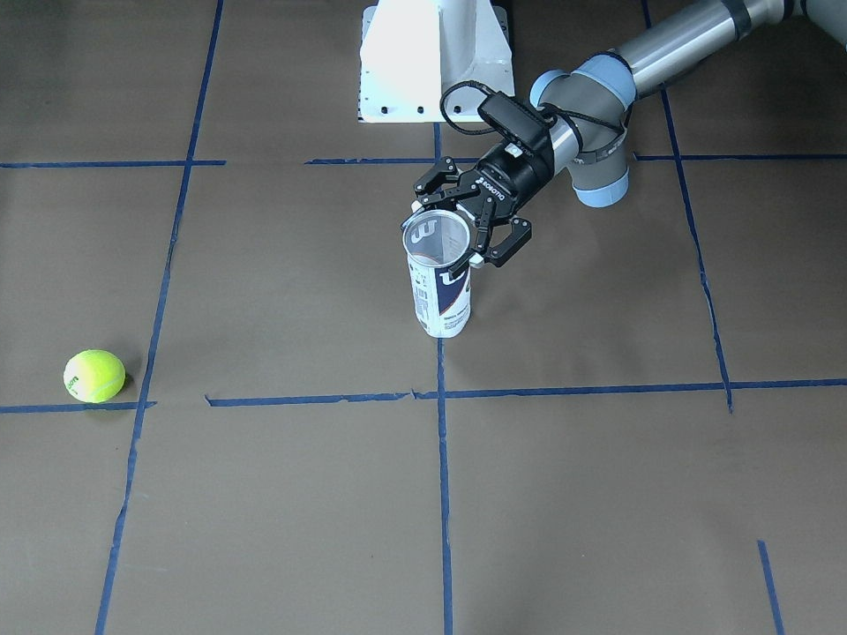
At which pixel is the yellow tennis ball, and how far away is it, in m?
(89, 376), 0.759 m
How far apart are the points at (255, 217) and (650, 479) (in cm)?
69.0
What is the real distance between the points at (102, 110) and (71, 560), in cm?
70.8
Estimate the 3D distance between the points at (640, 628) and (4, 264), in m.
1.001
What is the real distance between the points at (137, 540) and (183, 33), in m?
0.856
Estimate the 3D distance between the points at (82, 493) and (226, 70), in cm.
71.8
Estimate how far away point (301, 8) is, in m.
1.121
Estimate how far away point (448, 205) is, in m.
0.714
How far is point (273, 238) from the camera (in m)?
0.920
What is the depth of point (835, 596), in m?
0.751
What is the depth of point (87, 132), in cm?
98.0
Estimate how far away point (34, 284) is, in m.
0.877
